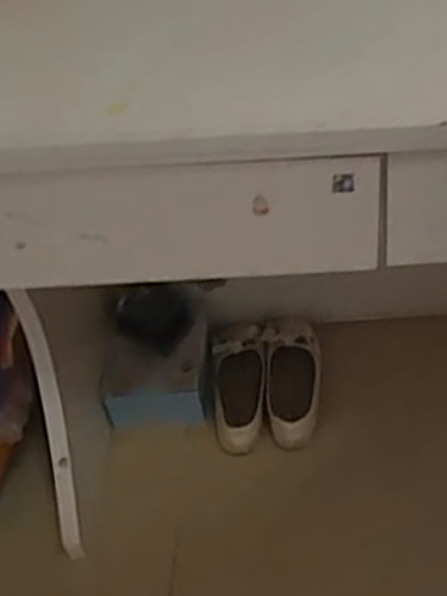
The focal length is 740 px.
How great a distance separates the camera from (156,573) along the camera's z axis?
1234 millimetres

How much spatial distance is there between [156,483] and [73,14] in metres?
0.768

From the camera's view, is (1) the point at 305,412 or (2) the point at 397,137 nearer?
(2) the point at 397,137

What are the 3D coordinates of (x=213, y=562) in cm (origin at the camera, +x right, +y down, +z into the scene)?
(-0.5, 39.6, 124.0)

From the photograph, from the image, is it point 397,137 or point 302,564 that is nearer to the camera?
point 397,137

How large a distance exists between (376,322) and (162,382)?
0.398 metres

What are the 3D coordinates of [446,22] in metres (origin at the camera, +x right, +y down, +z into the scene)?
(0.216, -0.268, 0.673)

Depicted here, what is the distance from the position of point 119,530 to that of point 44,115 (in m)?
0.799

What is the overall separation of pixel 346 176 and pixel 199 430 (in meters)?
0.771

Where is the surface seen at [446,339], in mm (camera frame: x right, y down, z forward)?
(395, 74, 1298)

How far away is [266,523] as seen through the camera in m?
1.247

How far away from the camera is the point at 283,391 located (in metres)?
1.228

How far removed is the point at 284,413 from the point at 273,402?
24 millimetres

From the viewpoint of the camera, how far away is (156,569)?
1.235 m

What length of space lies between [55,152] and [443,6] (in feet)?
1.322

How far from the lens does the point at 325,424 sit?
1.272m

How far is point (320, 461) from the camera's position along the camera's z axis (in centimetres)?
125.8

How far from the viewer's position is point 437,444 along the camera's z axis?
1.226m

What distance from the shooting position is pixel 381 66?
666mm

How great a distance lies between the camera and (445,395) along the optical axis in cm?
123.5
